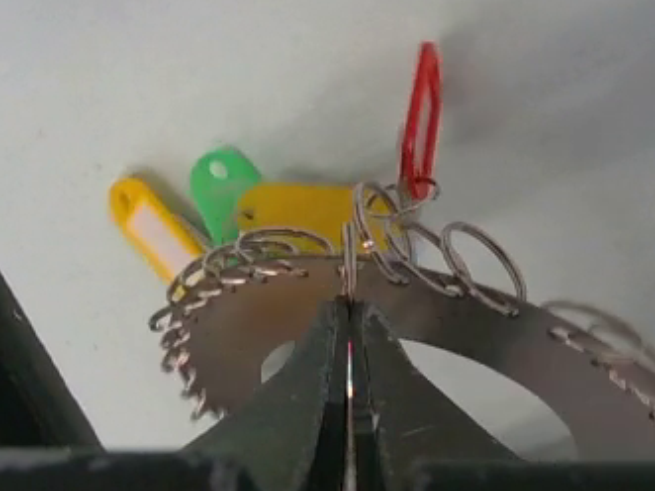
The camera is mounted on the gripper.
how far is point (450, 282) from point (363, 204) in real life
[cm]
=> 5.3 centimeters
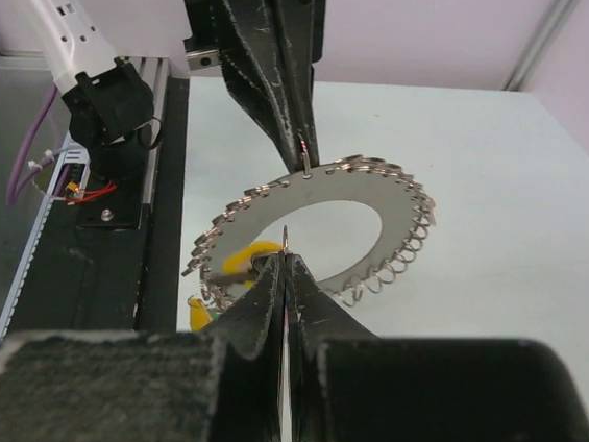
how far is point (494, 271) from point (537, 153) in real life
[cm]
=> 31.0 centimeters
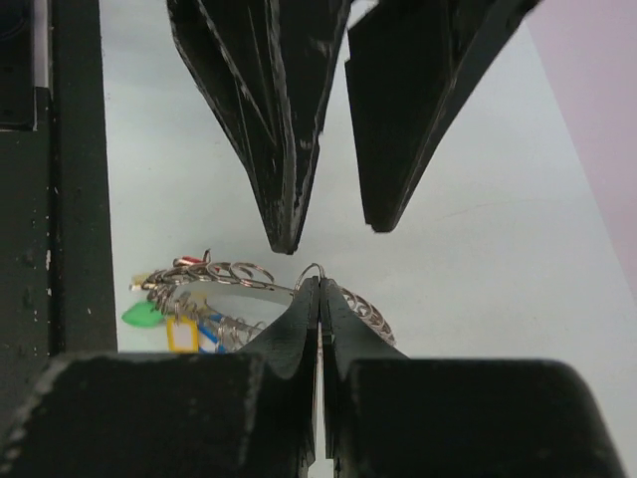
how far is point (199, 173) from point (529, 349) in real life
[cm]
=> 43.0 centimeters
